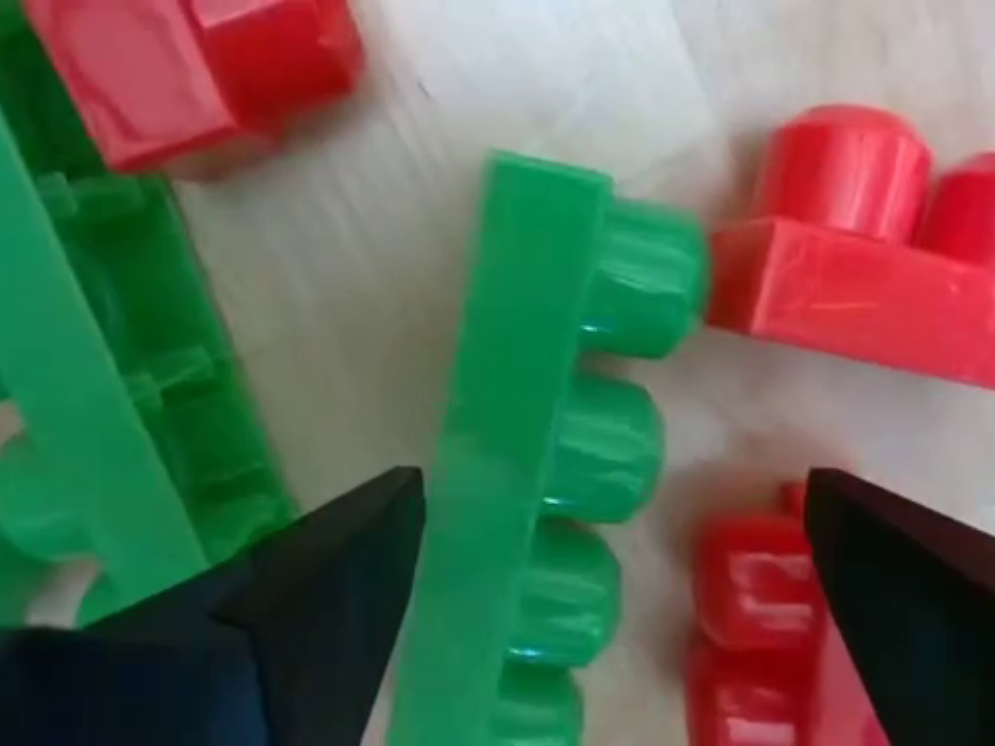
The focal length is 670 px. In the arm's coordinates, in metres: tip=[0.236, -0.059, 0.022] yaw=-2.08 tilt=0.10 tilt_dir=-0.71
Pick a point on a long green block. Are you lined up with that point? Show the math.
Long green block: at (548, 456)
Spot straight below the gripper: (612, 474)
Offset right in the picture ≈ -0.011 m
Offset up in the picture ≈ 0.006 m
Picture right, in the arm's axes = (cos(yaw), sin(yaw)) = (cos(-2.08), sin(-2.08)) = (-0.487, -0.873)
Picture up, in the arm's axes = (-sin(yaw), cos(yaw)) = (0.873, -0.487)
Move = offset right · picture right + offset up · picture up = -0.011 · (-0.487, -0.873) + 0.006 · (0.873, -0.487) = (0.011, 0.007) m
New position = tip + move = (0.236, -0.059) + (0.011, 0.007) = (0.247, -0.052) m
Distance to move = √(0.011² + 0.007²) = 0.013 m
Lined up (within 0.02 m)? 0.013 < 0.02, so yes
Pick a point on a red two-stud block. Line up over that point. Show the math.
Red two-stud block: at (921, 270)
Spot straight below the gripper: (612, 474)
Offset right in the picture ≈ 0.048 m
Offset up in the picture ≈ 0.035 m
Picture right, in the arm's axes = (cos(yaw), sin(yaw)) = (cos(-2.08), sin(-2.08)) = (-0.487, -0.873)
Picture up, in the arm's axes = (-sin(yaw), cos(yaw)) = (0.873, -0.487)
Move = offset right · picture right + offset up · picture up = 0.048 · (-0.487, -0.873) + 0.035 · (0.873, -0.487) = (0.007, -0.059) m
New position = tip + move = (0.236, -0.059) + (0.007, -0.059) = (0.243, -0.118) m
Distance to move = √(0.007² + (-0.059)²) = 0.059 m
Lined up before moving (within 0.02 m)? 0.059 ≥ 0.02, so no
